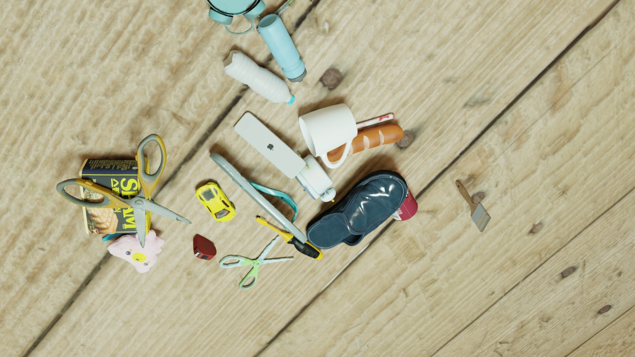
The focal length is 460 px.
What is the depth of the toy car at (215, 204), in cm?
91.3
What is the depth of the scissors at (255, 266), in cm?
103.4
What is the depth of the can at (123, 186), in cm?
81.9
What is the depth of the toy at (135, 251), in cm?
90.2
